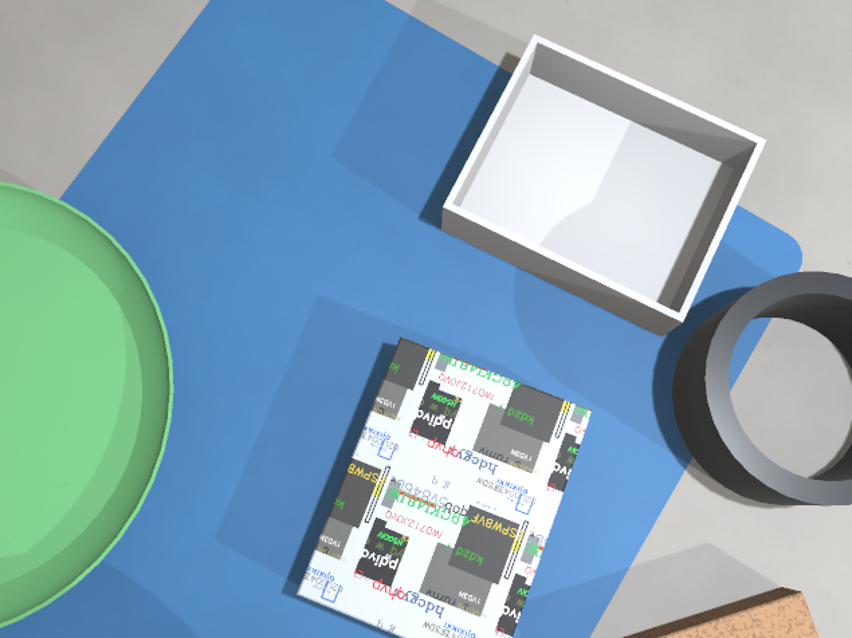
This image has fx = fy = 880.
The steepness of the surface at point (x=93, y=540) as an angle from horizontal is 36°.
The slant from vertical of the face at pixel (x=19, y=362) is 90°.
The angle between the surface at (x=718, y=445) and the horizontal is 89°.
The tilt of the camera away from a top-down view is 12°.
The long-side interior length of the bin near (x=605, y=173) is 108 mm.
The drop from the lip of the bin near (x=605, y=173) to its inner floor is 30 mm.
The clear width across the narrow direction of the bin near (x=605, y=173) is 87 mm.
